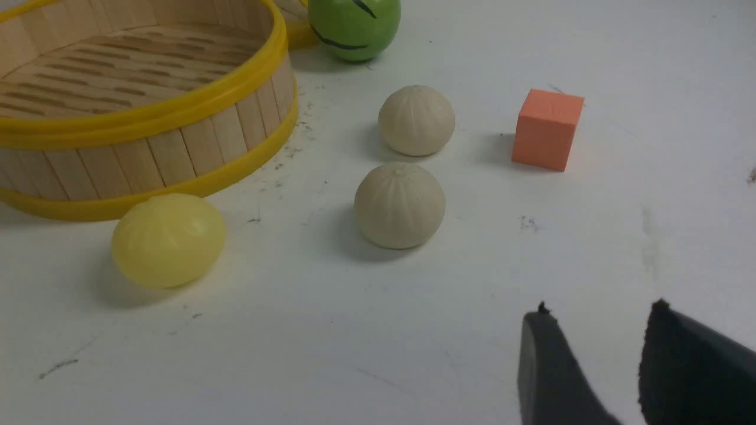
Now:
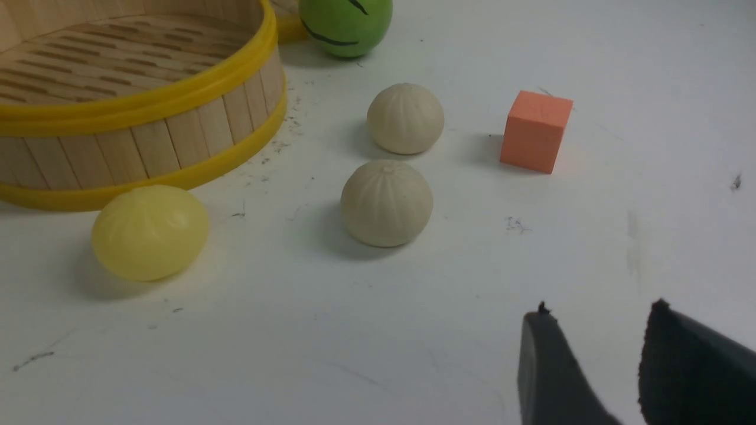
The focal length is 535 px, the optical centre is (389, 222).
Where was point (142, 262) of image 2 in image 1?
[161, 270]
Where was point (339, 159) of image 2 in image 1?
[352, 162]
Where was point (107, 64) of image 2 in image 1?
[122, 75]
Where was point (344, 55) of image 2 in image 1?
[353, 58]
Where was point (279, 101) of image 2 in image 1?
[291, 106]
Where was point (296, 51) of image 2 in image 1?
[306, 56]
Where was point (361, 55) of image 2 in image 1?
[371, 58]
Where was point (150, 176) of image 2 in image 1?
[166, 184]
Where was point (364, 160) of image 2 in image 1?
[376, 163]
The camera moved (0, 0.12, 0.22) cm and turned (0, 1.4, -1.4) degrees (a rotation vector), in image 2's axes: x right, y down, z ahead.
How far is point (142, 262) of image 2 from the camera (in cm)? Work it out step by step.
Same point in image 1: (161, 270)
Lens distortion: small
With the camera's turn undone = (161, 270) rotated by (0, -1.4, 1.4) degrees = (144, 265)
Disparity in y = 265 - 262 = 3 px, too small to triangulate
Depth ≈ 25.7 cm
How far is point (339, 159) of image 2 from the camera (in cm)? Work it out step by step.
Same point in image 1: (352, 162)
Lens distortion: small
With the camera's turn undone = (352, 162) rotated by (0, -1.4, 1.4) degrees = (340, 161)
Disparity in y = 161 - 159 = 2 px, too small to triangulate
Depth ≈ 35.3 cm
